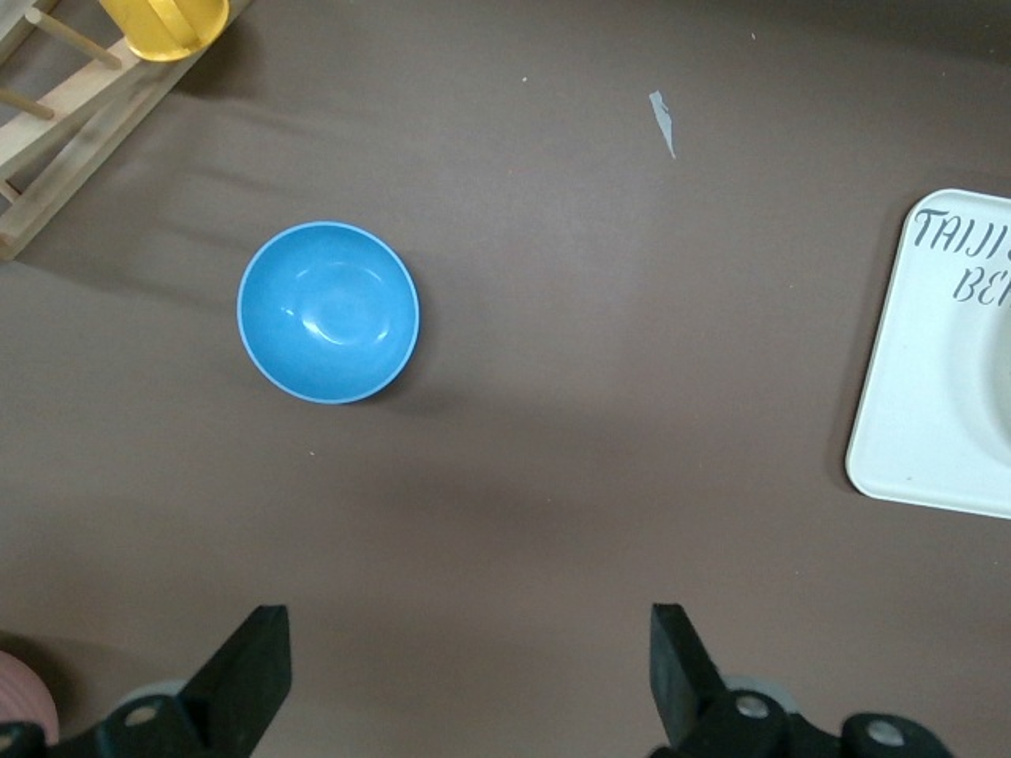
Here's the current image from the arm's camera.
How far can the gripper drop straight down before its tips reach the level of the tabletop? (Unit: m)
0.360 meters.
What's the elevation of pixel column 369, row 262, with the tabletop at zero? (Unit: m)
0.024 meters.
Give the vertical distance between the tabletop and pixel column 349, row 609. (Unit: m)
0.000 meters.
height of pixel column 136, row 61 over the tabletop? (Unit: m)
0.054 meters.
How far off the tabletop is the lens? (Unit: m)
0.514 meters.
